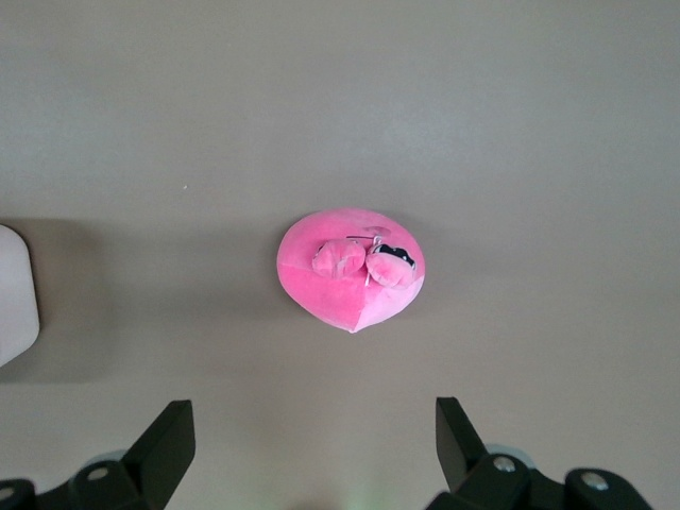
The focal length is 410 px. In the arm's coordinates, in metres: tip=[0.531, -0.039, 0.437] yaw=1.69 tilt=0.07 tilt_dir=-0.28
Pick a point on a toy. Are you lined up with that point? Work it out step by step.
Toy: pixel (351, 265)
Spot straight below the gripper: (336, 266)
Error right in the image ≈ 0.015 m
Error up in the image ≈ 0.001 m
Image right, in the arm's axes = (cos(yaw), sin(yaw)) = (cos(1.69), sin(1.69)) = (-0.119, 0.993)
Image up, in the arm's axes = (-sin(yaw), cos(yaw)) = (-0.993, -0.119)
Move = error right × image right + error up × image up = 0.015 × (-0.119, 0.993) + 0.001 × (-0.993, -0.119) = (-0.003, 0.015) m
Goal = tip + move = (0.531, -0.039) + (-0.003, 0.015) = (0.528, -0.024) m
Distance to move = √((-0.003)² + 0.015²) = 0.015 m
Lined up (within 0.02 m)? 0.015 < 0.02, so yes
